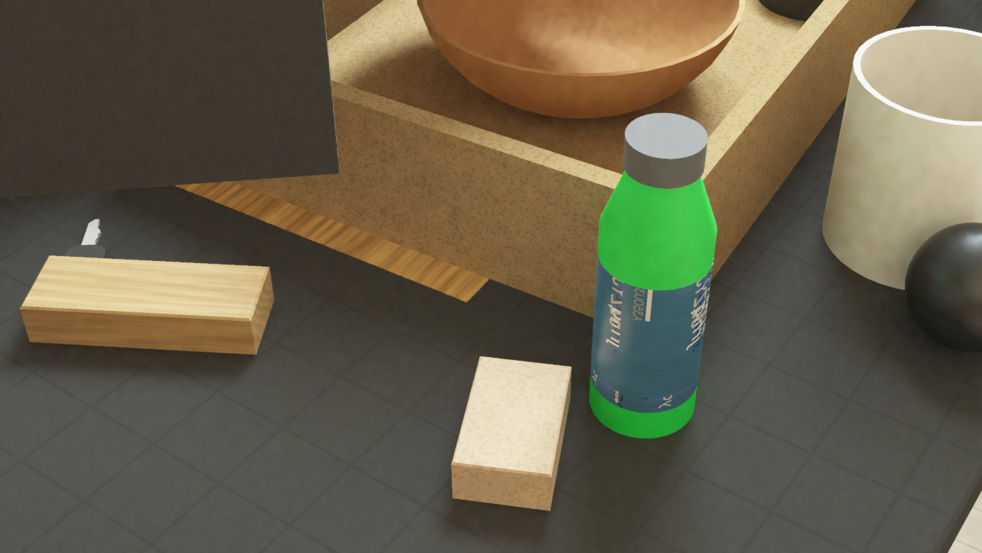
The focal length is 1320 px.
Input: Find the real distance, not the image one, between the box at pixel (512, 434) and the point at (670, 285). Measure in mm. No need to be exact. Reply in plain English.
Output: ~87 mm
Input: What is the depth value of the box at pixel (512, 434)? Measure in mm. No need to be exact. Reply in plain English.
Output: The depth is 522 mm.
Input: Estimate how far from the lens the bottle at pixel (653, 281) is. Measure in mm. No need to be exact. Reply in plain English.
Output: 494 mm from the camera.
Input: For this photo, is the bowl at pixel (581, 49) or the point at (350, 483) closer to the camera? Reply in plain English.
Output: The point at (350, 483), by the look of it.
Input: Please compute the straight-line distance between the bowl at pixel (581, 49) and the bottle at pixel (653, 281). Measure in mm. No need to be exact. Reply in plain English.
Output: Around 316 mm.
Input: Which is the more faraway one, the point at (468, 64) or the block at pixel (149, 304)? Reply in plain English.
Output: the point at (468, 64)
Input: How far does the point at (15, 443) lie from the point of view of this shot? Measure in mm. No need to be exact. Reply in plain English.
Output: It's roughly 549 mm from the lens.
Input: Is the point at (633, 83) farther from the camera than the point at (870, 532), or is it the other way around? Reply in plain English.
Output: That would be the point at (633, 83).
